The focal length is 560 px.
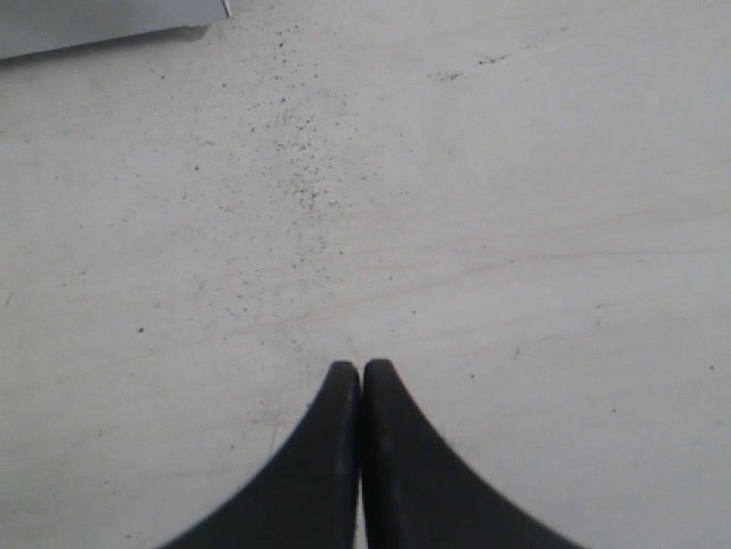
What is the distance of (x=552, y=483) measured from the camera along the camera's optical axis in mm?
155

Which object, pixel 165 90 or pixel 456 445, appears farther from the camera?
pixel 165 90

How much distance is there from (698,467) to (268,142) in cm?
16.0

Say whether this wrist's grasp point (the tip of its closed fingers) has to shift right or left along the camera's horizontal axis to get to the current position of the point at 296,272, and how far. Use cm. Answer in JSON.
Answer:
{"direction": "left", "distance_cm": 2.1}

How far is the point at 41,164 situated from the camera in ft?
0.63

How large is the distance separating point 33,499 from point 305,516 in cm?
13.2

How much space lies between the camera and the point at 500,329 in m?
0.17

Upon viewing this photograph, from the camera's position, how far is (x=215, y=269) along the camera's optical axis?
17.8 cm

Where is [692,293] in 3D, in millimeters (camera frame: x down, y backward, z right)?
(13, -170, 98)

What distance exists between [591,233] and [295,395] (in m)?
0.10

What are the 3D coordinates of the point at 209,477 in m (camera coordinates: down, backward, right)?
(0.063, -0.158, -0.043)

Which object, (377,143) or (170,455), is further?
(377,143)

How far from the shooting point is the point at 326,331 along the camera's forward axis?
0.559 feet

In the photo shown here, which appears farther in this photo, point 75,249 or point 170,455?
point 75,249

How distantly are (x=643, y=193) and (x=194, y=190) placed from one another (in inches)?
5.71

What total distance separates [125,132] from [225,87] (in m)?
0.04

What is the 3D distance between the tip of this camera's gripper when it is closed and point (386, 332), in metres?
0.05

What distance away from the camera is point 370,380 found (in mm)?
105

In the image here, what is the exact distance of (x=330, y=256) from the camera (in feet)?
0.58

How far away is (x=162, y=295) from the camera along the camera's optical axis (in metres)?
0.18

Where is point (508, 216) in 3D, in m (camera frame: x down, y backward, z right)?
(-0.011, -0.180, 0.046)

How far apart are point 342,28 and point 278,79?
0.03 metres

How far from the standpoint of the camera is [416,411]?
3.71 inches

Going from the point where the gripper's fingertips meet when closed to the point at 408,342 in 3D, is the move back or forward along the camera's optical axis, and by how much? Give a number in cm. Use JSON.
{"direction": "forward", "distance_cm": 4.8}

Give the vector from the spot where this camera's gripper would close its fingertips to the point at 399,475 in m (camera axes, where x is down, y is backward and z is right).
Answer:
(-0.002, 0.045, 0.005)
